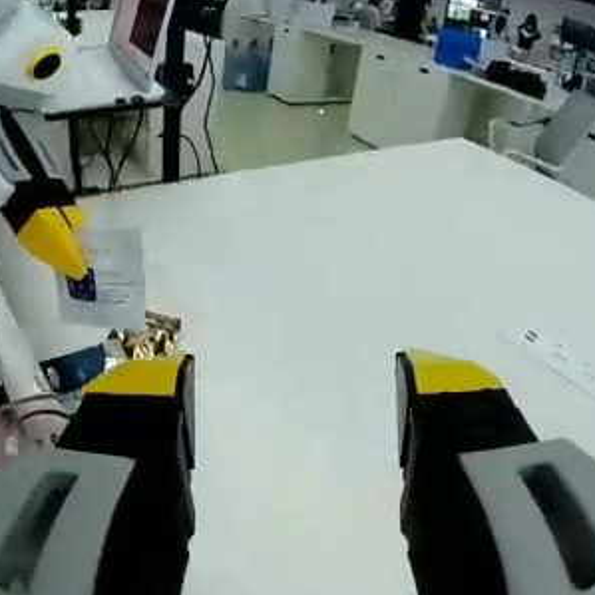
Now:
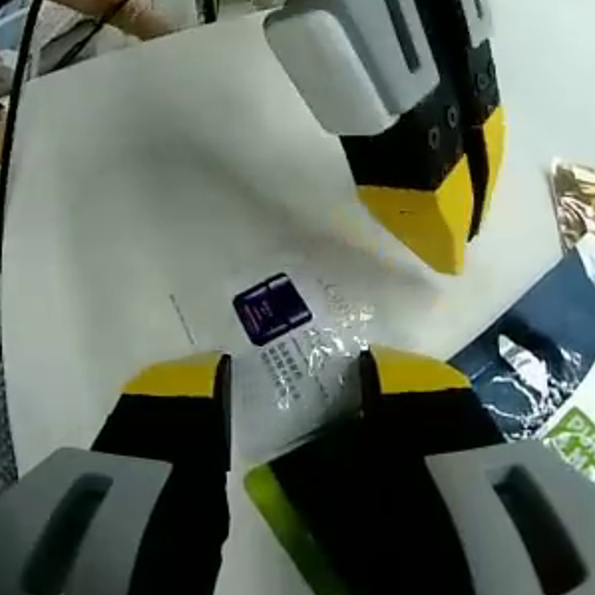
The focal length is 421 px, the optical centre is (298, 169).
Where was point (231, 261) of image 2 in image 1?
out of view
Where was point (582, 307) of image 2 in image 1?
[92, 365]
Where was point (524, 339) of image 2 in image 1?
[57, 368]
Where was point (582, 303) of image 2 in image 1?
[93, 363]
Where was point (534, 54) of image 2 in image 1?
[181, 239]
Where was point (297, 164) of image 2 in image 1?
[11, 291]
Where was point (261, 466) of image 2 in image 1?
out of view
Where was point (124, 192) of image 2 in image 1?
out of view
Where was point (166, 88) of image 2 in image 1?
out of view
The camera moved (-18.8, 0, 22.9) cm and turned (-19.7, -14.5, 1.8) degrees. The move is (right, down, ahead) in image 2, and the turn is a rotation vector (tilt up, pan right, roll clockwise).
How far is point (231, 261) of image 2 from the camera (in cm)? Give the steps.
Same point in image 1: out of view, so can't triangulate
Depth ~ 15.2 cm
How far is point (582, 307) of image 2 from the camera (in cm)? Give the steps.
Same point in image 1: (92, 365)
Lens distortion: too large to triangulate
Depth ~ 12.5 cm
